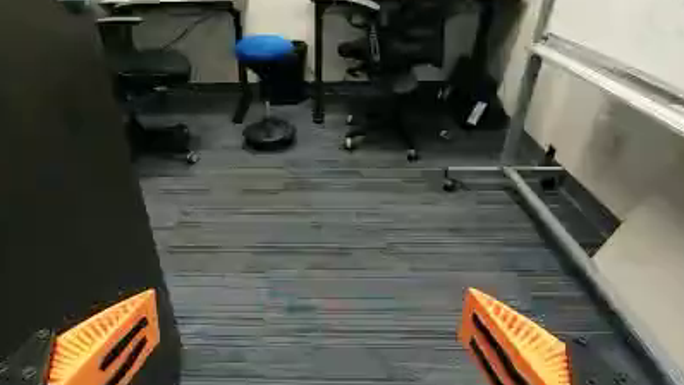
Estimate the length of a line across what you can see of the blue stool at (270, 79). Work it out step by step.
Real size ≈ 63.8 cm
Edge pixels: (266, 35), (277, 150)
Size in pixels = √((277 - 266)² + (150 - 35)²) = 116 px
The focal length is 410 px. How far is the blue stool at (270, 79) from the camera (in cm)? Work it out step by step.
Distance from the camera = focal length × real size / size in pixels = 410 × 63.8 / 116 = 225.5 cm
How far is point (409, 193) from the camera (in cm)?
201.7
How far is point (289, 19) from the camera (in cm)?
301.2
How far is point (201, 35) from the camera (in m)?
3.122
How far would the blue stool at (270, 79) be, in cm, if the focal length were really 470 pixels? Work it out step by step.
Distance from the camera = focal length × real size / size in pixels = 470 × 63.8 / 116 = 258.5 cm
